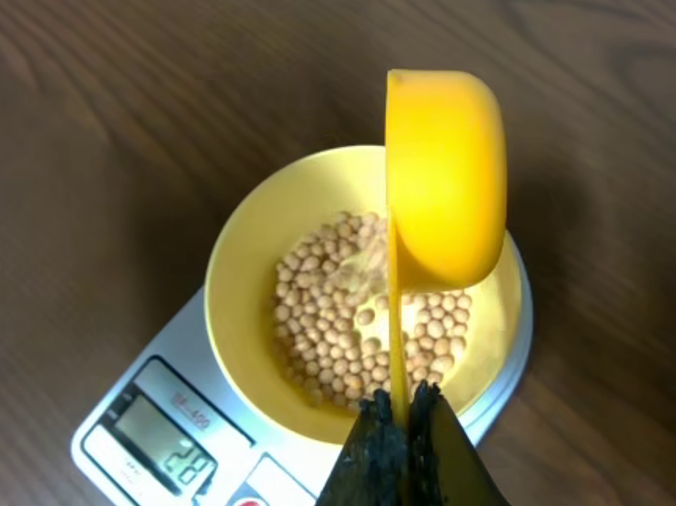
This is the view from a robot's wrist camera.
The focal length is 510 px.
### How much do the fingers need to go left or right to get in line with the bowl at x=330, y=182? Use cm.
2.7 centimeters to the left

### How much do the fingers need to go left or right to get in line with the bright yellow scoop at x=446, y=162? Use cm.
1.2 centimeters to the right

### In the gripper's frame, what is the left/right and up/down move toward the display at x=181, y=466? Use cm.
9.7 centimeters to the left; 11.2 centimeters down

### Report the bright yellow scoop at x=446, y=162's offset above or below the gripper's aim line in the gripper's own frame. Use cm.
4.4 centimeters up

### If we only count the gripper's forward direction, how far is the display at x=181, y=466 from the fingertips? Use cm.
about 9.9 centimeters

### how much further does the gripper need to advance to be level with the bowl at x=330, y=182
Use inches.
about 5.6 inches

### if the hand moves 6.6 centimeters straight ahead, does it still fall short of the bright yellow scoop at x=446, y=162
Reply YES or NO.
NO

